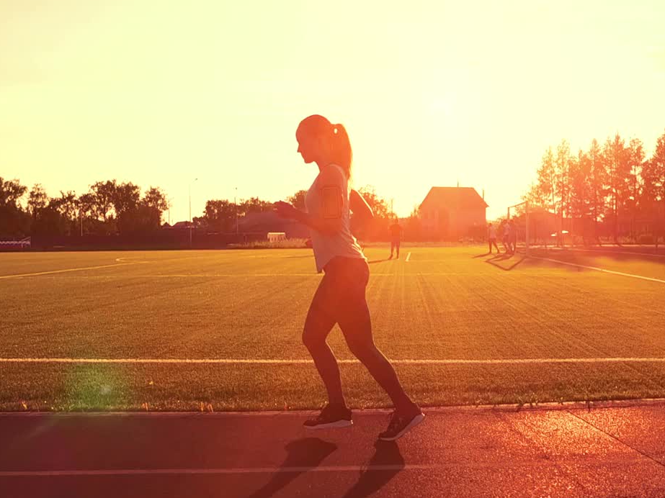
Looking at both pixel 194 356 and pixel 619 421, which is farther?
pixel 194 356

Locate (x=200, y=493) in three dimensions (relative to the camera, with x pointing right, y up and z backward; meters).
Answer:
(-0.68, -1.26, -3.70)

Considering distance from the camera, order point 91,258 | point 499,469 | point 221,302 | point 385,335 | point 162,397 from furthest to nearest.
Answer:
point 91,258
point 221,302
point 385,335
point 162,397
point 499,469

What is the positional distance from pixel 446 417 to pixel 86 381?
10.8ft

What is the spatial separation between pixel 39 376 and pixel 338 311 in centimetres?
348

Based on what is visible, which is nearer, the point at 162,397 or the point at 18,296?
the point at 162,397

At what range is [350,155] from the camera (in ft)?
15.7

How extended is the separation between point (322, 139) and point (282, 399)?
2160 millimetres

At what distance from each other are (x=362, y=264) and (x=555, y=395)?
212 centimetres

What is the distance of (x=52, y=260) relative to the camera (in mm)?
39543

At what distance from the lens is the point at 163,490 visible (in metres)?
3.74

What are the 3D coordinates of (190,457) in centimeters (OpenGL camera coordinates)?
(-84, -124, -426)

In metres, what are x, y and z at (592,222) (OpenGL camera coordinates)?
(26.94, 2.80, -73.85)

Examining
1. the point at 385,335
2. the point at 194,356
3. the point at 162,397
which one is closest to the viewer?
the point at 162,397

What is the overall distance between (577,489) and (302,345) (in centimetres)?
498

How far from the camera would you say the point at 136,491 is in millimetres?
3725

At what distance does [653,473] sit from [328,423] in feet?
6.55

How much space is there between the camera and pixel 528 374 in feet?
21.3

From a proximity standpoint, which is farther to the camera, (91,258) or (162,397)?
(91,258)

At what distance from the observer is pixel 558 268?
982 inches

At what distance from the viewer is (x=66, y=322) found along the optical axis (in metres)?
11.0

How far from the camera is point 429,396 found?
5.69m

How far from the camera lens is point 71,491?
3.73 meters
